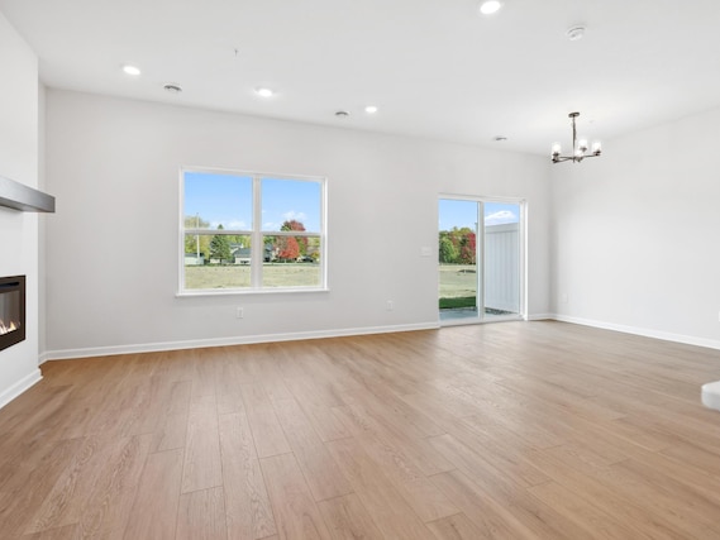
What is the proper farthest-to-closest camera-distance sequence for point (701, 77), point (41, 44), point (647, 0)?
point (701, 77)
point (41, 44)
point (647, 0)

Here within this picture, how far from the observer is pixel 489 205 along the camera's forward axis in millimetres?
6310

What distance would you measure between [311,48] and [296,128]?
1761 mm

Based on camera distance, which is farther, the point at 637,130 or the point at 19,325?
the point at 637,130

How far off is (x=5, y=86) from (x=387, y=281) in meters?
4.32

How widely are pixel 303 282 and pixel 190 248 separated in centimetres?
147

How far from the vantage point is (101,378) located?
3246 millimetres

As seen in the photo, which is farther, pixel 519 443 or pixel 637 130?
pixel 637 130

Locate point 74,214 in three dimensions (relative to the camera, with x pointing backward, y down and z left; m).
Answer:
(-3.90, -0.60, 3.07)

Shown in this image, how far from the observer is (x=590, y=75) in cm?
361

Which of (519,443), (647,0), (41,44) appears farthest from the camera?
(41,44)

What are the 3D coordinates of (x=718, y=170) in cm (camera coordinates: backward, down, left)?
(-446, -119, -427)

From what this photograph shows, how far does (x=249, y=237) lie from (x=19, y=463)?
3191mm

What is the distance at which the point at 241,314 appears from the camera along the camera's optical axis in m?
4.57

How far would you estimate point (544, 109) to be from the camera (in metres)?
4.48

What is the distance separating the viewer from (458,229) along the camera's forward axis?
6.09 m

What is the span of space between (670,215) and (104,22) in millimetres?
6512

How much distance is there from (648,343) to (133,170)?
659 cm

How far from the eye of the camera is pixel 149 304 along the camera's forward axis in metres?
4.18

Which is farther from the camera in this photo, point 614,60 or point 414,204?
point 414,204

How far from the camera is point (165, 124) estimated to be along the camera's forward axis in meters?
4.23

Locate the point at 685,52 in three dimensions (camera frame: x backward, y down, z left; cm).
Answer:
(-318, -185, -277)

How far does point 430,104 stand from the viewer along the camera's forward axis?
4338 mm
